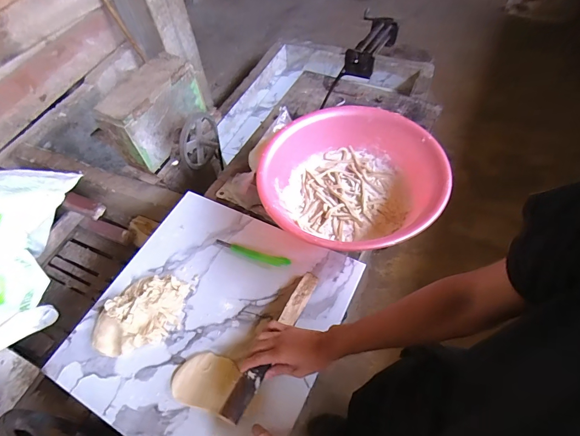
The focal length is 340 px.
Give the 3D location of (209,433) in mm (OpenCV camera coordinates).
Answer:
(-142, 378, 600)

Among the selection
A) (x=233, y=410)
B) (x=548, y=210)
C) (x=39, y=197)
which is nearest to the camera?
(x=548, y=210)

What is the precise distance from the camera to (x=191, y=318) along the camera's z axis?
720 mm

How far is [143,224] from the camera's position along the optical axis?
1313 millimetres

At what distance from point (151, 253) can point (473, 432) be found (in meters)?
0.722

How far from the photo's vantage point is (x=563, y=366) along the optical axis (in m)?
0.247

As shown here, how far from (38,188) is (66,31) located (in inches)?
37.14

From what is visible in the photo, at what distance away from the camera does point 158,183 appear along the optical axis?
121.6 centimetres

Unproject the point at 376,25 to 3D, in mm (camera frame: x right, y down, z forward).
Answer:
(226, -500, 888)

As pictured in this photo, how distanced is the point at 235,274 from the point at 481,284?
19.92 inches

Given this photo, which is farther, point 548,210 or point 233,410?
point 233,410

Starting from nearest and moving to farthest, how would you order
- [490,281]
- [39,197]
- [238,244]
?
[490,281], [238,244], [39,197]

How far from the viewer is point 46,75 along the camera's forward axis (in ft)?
5.178

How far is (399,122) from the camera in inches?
33.80

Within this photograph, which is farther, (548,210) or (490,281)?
(490,281)

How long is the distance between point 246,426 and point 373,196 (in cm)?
56.8

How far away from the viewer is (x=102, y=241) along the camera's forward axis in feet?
4.359

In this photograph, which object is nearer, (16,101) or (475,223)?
(16,101)

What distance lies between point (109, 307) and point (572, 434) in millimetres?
747

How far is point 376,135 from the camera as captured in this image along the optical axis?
35.38 inches

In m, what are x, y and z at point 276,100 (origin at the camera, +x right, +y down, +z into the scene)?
(-0.101, -0.883, 2.575)

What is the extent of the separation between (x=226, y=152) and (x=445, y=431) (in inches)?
81.46

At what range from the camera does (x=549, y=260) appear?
286mm
